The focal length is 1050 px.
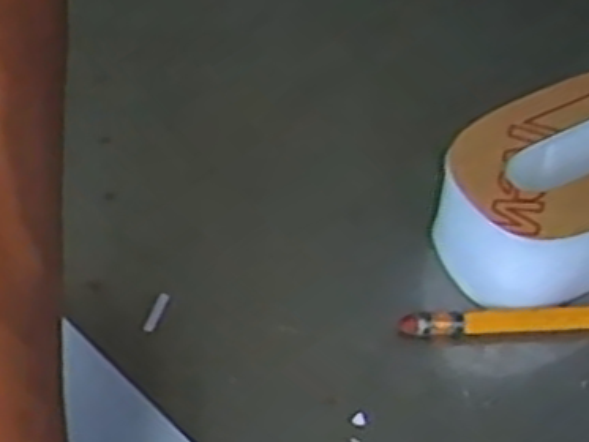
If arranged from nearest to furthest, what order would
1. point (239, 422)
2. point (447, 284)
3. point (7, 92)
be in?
1. point (7, 92)
2. point (239, 422)
3. point (447, 284)

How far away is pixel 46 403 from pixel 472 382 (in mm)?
152

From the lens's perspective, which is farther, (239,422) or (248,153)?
(248,153)

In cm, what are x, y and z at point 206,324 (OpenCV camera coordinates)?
(-2.9, 3.4, 34.2)

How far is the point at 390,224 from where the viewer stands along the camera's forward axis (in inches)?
14.77

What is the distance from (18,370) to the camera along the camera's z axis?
231 millimetres

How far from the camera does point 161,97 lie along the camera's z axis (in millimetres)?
401

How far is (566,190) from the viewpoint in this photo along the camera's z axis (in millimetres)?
330

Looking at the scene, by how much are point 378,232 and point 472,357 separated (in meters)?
0.06

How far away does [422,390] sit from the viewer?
0.33 metres

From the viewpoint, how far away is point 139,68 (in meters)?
0.41

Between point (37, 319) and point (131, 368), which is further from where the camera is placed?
point (131, 368)

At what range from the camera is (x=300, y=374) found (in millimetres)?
333

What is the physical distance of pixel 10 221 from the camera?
229 millimetres

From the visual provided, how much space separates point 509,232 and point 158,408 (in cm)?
11.8

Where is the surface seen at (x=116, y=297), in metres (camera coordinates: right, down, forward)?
(-0.060, 0.026, 0.347)

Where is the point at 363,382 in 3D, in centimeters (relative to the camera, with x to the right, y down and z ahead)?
(2.2, 5.1, 33.3)

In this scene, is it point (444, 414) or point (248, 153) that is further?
point (248, 153)

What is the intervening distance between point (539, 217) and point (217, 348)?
4.21 inches

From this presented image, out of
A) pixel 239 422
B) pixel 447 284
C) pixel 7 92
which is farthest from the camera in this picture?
pixel 447 284

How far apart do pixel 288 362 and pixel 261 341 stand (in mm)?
11

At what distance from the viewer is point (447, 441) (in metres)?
0.32

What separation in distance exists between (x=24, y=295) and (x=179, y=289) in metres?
0.12
